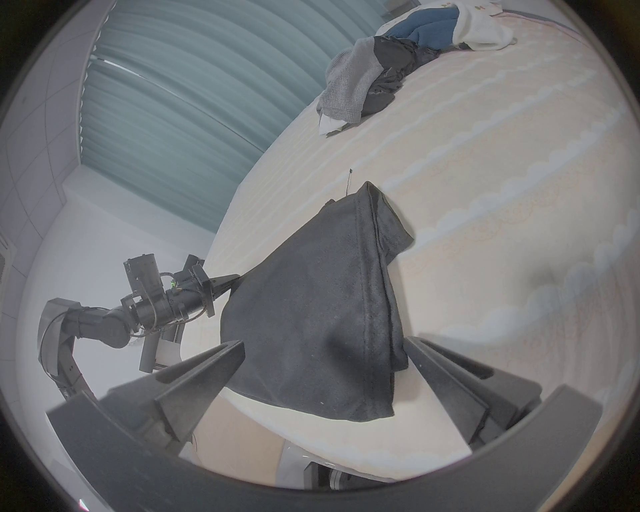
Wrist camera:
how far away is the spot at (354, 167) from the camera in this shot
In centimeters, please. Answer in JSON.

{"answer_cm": 22.4}

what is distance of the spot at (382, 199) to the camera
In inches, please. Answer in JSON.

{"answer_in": 5.9}

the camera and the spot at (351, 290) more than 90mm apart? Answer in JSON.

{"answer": true}

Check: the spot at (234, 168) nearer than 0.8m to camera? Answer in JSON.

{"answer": false}

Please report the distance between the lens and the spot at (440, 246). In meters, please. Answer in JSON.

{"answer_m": 0.108}

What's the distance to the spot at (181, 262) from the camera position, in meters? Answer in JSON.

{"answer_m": 2.146}

